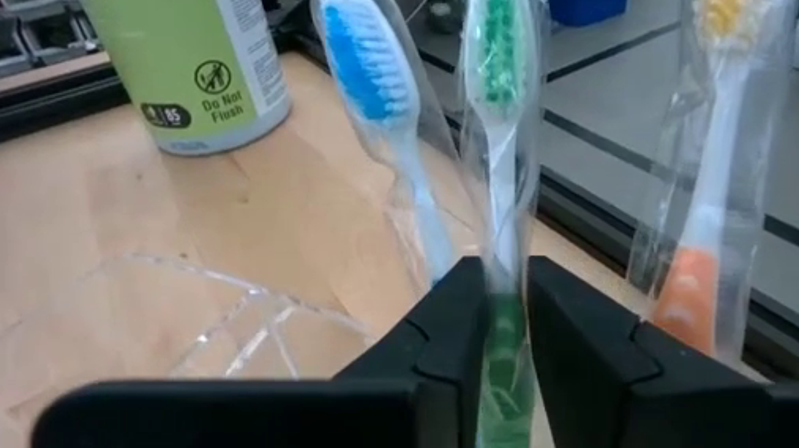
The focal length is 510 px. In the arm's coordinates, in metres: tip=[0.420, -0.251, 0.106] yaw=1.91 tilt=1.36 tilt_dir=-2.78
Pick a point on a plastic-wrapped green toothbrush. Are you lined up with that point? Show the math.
Plastic-wrapped green toothbrush: pixel (496, 92)
Going straight down, the gripper lands at: (503, 274)
Error right in the picture ≈ 0.002 m
Error up in the picture ≈ 0.014 m
Picture right, in the arm's axes = (cos(yaw), sin(yaw)) = (cos(1.91), sin(1.91)) = (-0.333, 0.943)
Picture up, in the arm's axes = (-sin(yaw), cos(yaw)) = (-0.943, -0.333)
Move = error right * picture right + error up * picture up = 0.002 * (-0.333, 0.943) + 0.014 * (-0.943, -0.333) = (-0.014, -0.003) m
Goal = tip + move = (0.420, -0.251) + (-0.014, -0.003) = (0.406, -0.254) m
Distance to move = sqrt((-0.014)^2 + (-0.003)^2) = 0.014 m
Lined up (within 0.02 m)? 0.014 < 0.02, so yes
